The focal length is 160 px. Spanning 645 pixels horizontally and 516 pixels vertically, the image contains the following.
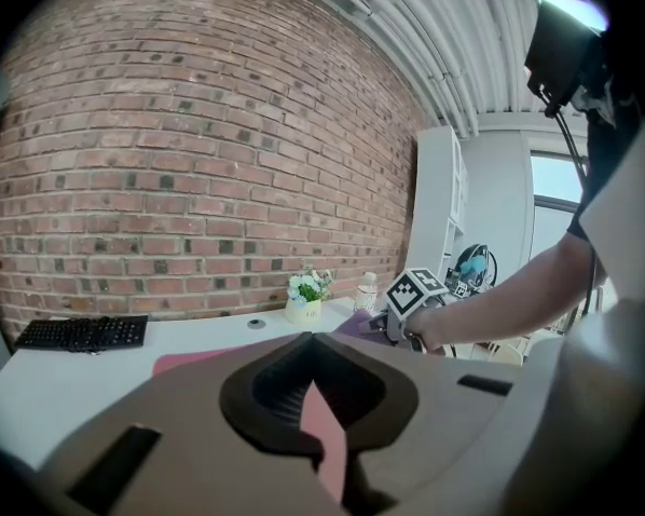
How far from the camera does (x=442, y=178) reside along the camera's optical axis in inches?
34.79

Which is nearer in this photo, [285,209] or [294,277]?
[294,277]

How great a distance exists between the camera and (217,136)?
1.140 feet

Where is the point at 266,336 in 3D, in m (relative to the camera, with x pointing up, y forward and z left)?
(-0.224, 0.422, 0.155)

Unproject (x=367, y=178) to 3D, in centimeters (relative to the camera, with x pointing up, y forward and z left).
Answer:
(40.8, 78.1, -23.5)

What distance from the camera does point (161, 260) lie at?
1.089 ft

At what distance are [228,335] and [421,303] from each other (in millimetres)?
465

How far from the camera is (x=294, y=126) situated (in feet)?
1.592

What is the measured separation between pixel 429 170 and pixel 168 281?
148.8 cm

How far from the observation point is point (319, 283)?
526 mm

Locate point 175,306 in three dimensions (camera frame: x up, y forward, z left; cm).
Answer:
(-15.0, 37.4, 44.2)

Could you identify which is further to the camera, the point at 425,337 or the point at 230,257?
the point at 230,257

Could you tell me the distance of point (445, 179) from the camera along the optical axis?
0.868 meters

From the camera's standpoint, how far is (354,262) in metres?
0.850

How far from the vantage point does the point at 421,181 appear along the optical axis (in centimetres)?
100.4

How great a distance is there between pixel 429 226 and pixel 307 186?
2.860 ft

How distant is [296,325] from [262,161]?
1.782 ft

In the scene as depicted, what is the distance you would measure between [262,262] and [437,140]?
1.355 metres

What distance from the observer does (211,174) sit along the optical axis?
37.2 cm

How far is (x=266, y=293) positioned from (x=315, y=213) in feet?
1.177

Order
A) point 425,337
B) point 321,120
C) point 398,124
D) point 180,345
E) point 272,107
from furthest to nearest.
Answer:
point 398,124 → point 321,120 → point 272,107 → point 180,345 → point 425,337

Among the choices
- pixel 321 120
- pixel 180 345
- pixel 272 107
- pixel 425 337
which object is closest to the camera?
pixel 425 337

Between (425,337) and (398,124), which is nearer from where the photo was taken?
(425,337)
